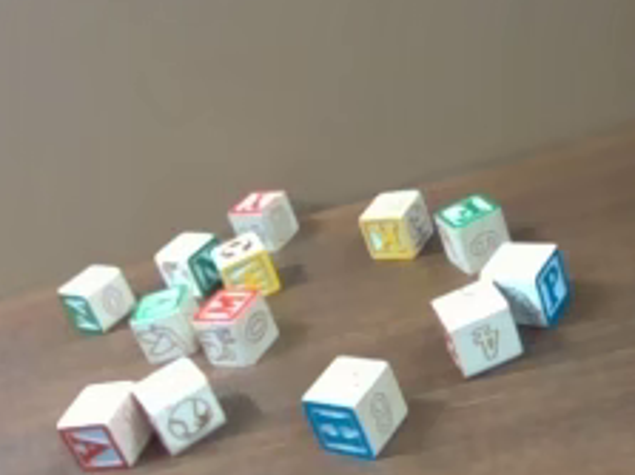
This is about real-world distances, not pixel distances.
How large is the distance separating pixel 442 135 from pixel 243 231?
0.148 metres

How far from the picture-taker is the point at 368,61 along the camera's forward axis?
59.9cm

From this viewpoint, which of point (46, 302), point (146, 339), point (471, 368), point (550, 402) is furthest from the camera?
point (46, 302)

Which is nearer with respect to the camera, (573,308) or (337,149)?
(573,308)

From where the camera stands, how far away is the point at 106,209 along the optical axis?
2.202ft

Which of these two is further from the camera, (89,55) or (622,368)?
(89,55)

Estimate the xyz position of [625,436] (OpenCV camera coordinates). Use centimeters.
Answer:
(12.1, 7.9, 35.5)

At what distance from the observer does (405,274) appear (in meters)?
0.529

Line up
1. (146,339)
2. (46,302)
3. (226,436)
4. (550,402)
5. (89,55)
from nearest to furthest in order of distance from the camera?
(550,402), (226,436), (146,339), (89,55), (46,302)

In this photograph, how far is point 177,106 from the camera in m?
0.628

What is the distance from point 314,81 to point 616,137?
202 mm

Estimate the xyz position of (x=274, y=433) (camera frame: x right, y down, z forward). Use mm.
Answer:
(-18, 92, 444)

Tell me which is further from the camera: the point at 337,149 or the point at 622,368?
the point at 337,149

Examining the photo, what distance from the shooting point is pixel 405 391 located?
43.4 cm

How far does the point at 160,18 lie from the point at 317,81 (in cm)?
10.6

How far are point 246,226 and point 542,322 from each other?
0.245 meters

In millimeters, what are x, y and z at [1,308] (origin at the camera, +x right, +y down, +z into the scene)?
(-223, 50, 698)

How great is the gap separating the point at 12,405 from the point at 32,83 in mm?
210

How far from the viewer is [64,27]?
60.9cm

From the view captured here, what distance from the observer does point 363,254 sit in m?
0.569

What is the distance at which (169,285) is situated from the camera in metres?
0.608

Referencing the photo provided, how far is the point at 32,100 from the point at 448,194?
0.283 m

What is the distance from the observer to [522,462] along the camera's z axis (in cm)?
36.5
